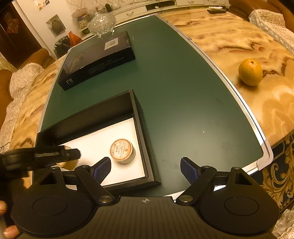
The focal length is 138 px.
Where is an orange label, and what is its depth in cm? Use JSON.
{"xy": [122, 150], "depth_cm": 22.2}
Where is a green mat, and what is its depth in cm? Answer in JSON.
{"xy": [183, 102], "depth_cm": 26.6}
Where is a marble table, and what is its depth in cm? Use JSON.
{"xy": [238, 37], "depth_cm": 35.9}
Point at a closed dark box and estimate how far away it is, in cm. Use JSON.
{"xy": [97, 60], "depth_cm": 35.9}
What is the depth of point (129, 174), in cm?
22.5
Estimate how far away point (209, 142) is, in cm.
21.6
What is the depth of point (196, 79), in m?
0.287
